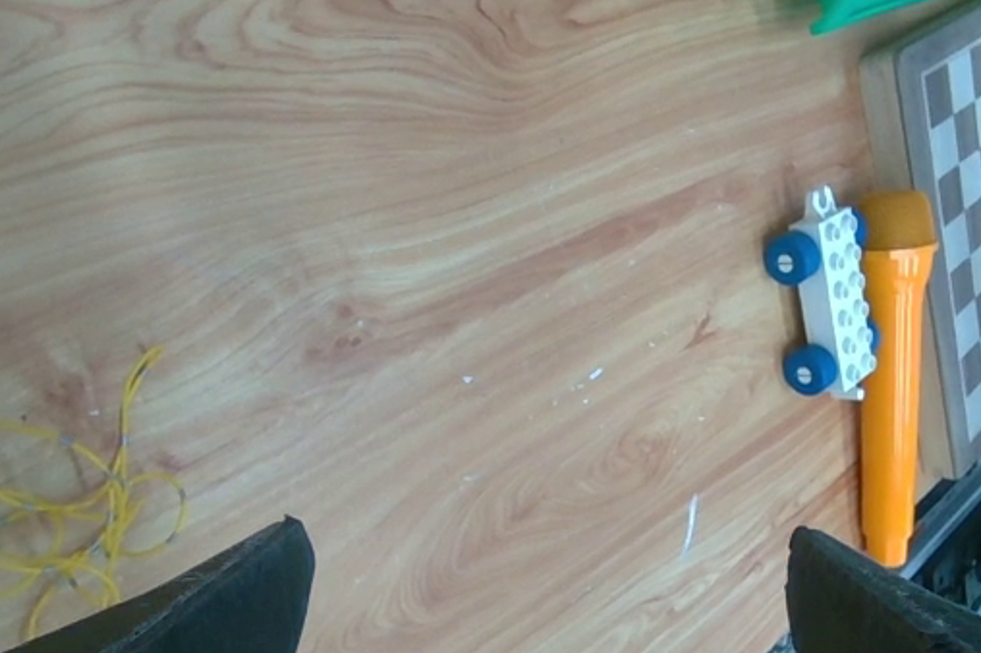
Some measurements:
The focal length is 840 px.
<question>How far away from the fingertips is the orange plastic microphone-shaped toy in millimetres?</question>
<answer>I estimate 395 millimeters.</answer>
